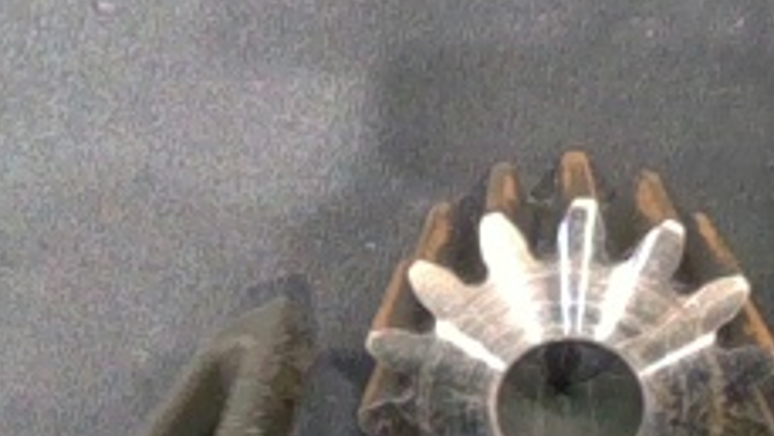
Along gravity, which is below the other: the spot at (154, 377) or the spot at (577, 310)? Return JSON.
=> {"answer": "spot at (154, 377)"}
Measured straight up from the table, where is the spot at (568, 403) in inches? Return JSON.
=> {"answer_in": 0.9}
